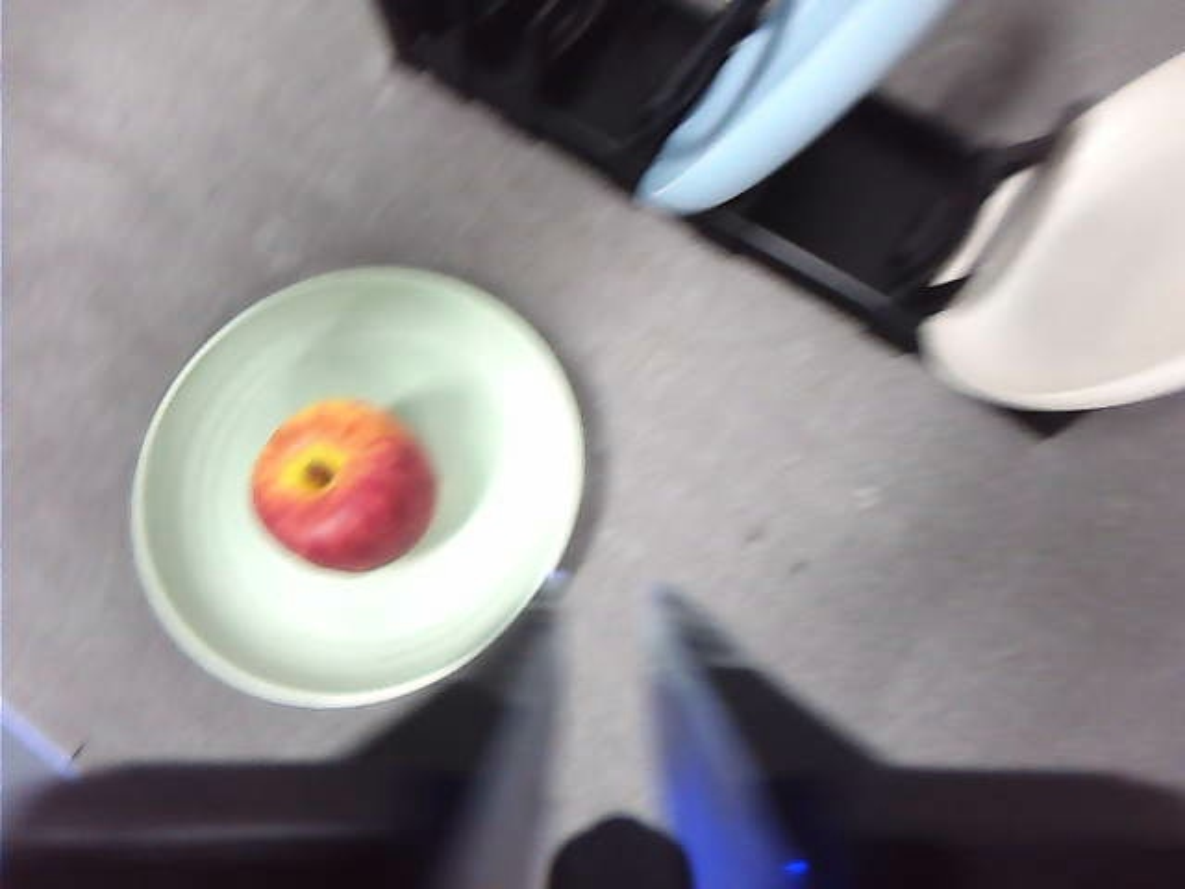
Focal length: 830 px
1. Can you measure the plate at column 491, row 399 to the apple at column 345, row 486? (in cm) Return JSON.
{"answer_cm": 9.9}
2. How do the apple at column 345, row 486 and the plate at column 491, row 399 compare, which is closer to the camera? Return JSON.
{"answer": "apple"}
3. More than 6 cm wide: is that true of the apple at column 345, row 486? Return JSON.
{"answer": true}
